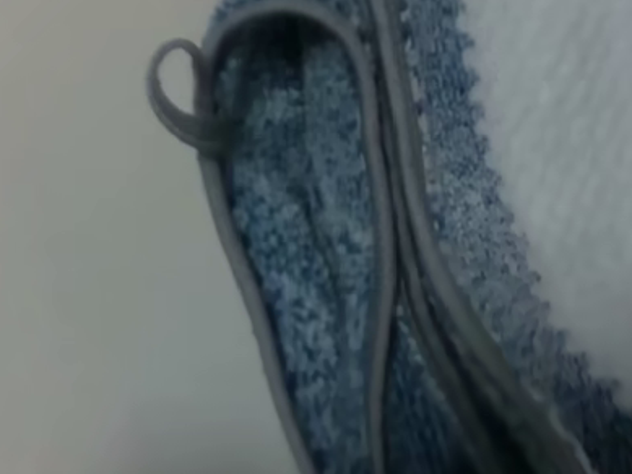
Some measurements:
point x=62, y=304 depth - 26 centimeters.
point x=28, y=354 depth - 26 centimeters.
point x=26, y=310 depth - 26 centimeters.
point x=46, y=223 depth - 26 centimeters.
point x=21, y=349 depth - 26 centimeters.
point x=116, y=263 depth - 27 centimeters.
